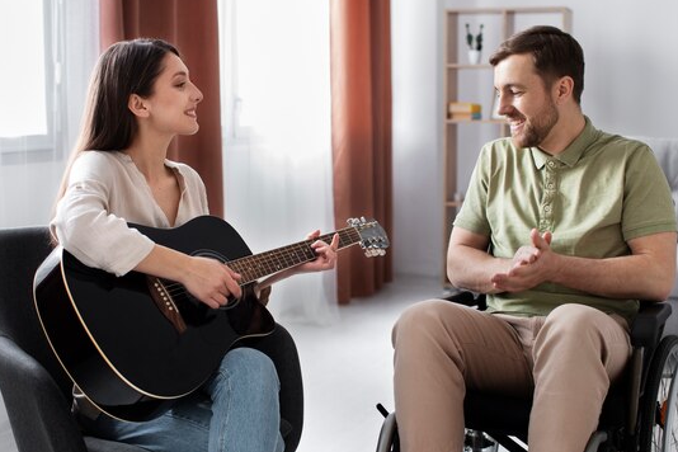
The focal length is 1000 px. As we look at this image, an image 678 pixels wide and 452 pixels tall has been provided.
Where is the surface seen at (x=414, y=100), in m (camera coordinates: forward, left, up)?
(5.57, -0.42, 0.70)

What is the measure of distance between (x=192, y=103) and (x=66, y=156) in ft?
3.63

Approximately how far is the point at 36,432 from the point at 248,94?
2.72 m

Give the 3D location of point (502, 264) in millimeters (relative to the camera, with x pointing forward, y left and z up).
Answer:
(2025, -332, -79)

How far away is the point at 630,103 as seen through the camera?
17.0 feet

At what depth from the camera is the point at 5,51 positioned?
2.73 meters

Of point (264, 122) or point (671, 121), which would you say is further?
point (671, 121)

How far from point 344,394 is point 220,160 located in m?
0.96

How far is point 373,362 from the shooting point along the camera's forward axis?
12.3 ft

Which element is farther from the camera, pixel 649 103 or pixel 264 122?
pixel 649 103

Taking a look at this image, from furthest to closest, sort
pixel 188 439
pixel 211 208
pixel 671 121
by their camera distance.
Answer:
pixel 671 121, pixel 211 208, pixel 188 439

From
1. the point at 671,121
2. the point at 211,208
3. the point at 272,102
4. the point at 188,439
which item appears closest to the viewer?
the point at 188,439

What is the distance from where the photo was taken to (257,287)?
6.24ft

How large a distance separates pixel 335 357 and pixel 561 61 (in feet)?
6.47

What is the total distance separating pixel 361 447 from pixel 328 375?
76cm

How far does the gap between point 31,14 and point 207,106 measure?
2.95 feet

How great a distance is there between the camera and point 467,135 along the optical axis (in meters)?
5.56

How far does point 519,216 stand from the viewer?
208cm

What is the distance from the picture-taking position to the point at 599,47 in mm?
5225

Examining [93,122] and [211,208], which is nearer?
[93,122]

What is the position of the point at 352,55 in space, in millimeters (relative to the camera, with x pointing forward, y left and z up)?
(4771, -64, 817)

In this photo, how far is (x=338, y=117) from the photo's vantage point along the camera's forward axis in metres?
4.71

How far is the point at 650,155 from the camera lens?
2044 millimetres
